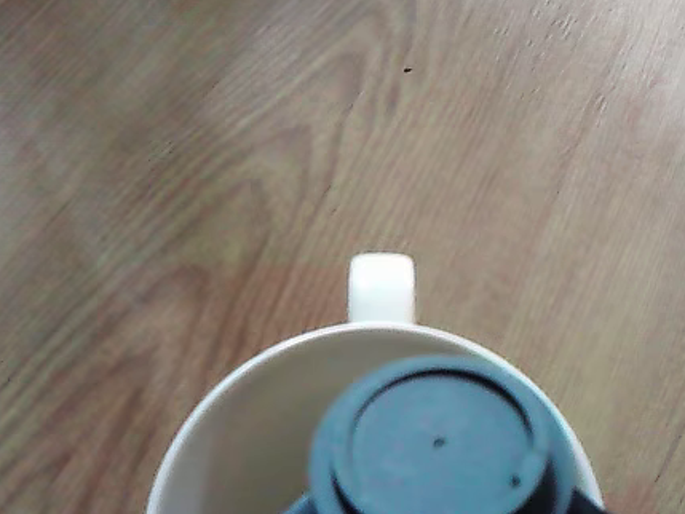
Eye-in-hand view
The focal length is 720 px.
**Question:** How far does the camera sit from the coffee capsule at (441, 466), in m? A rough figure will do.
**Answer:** 0.08

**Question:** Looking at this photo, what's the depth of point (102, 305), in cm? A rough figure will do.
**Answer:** 24

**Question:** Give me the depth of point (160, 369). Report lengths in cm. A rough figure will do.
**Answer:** 23

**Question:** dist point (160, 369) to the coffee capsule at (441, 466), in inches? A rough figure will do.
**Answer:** 6

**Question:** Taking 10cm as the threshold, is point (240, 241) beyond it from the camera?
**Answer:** yep

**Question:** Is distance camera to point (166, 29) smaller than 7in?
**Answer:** nope

